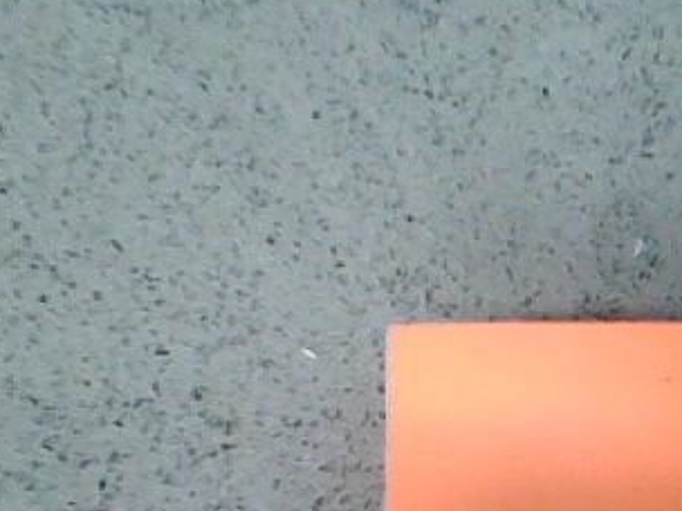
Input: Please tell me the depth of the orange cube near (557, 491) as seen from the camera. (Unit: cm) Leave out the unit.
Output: 19.4
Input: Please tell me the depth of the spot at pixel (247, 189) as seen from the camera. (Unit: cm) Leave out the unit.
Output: 28.7
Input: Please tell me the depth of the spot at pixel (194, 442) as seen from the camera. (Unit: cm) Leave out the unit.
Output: 26.7
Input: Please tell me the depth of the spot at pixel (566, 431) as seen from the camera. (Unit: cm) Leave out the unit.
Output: 19.7
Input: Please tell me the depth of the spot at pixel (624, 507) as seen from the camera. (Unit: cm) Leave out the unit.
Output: 19.1
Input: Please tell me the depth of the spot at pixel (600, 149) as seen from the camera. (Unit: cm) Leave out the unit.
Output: 27.7
